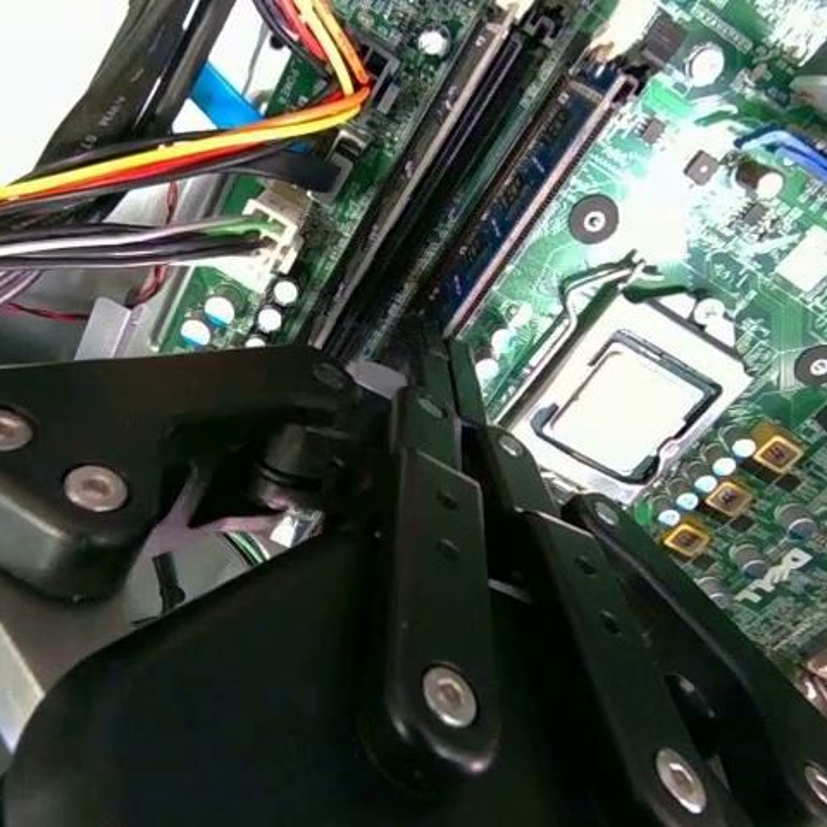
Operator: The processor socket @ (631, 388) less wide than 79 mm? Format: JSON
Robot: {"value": true}
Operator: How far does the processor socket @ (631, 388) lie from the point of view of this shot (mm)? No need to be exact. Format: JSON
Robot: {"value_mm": 182}
